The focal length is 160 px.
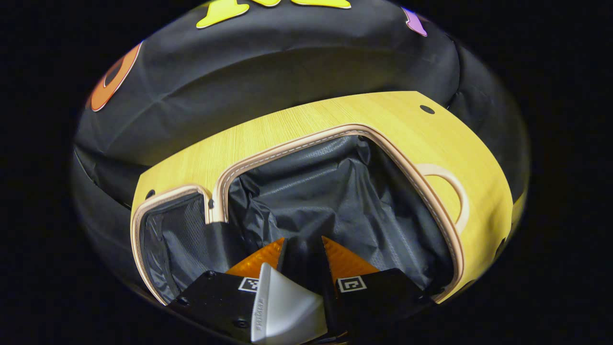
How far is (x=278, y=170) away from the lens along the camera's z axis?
0.655ft

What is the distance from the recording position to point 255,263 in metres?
0.080

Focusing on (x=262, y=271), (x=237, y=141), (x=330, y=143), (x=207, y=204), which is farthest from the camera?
(x=237, y=141)

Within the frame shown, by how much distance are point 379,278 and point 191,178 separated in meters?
0.348

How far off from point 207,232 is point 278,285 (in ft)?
0.361

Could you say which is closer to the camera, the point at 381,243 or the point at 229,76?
the point at 381,243

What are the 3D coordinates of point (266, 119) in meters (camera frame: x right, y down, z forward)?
(-0.100, -0.155, 0.349)

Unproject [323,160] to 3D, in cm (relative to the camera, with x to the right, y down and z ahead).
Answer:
(2.5, -2.2, 21.2)

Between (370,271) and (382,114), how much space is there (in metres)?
0.381

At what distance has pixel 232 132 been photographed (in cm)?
33.2

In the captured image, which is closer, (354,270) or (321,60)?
(354,270)

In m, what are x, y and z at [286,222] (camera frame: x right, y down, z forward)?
(-0.025, 0.071, 0.185)

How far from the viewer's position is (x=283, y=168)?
0.200 meters

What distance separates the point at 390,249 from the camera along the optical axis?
14.8cm

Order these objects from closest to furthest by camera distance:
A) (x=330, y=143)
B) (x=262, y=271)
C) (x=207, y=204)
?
(x=262, y=271)
(x=207, y=204)
(x=330, y=143)

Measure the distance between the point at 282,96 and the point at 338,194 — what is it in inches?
11.56

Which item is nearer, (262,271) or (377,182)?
(262,271)

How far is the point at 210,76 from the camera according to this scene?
19.5 cm

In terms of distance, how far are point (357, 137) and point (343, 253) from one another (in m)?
0.169

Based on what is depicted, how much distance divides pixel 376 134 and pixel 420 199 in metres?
0.109

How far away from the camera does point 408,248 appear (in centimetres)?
13.9

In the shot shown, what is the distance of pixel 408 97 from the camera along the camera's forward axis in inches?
14.96

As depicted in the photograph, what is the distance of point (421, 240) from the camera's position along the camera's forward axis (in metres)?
0.127
